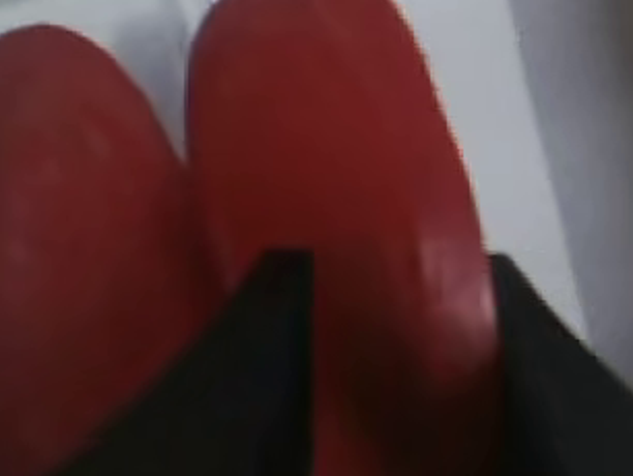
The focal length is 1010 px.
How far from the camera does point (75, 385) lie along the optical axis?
0.12 metres

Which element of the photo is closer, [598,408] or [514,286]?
[598,408]

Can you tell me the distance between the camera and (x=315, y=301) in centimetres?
11.3

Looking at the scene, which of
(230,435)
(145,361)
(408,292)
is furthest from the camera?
(145,361)

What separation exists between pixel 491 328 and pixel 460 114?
0.07m

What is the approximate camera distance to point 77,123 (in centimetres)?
13.2

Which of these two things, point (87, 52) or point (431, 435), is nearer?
point (431, 435)

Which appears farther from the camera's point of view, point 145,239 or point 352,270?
point 145,239

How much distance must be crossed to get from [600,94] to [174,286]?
0.07 meters

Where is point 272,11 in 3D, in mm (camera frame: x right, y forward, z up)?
(-5, 114, 26)

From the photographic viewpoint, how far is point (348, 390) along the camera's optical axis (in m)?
0.11

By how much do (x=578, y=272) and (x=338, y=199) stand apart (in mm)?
77

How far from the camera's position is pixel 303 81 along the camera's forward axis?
110mm

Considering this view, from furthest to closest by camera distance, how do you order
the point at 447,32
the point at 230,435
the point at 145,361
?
the point at 447,32
the point at 145,361
the point at 230,435

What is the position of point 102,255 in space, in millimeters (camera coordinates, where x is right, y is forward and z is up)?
(-26, 130, -2)

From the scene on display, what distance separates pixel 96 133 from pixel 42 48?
0.53 inches

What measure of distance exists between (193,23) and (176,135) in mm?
19

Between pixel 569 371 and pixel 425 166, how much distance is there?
0.03 meters

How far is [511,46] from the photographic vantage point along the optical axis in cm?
16.2

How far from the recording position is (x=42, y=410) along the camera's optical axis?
112 millimetres

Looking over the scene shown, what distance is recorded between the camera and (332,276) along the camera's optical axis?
0.11 meters

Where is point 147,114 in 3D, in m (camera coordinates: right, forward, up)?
(-0.026, 0.155, 0.019)

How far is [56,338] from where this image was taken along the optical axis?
4.56 inches
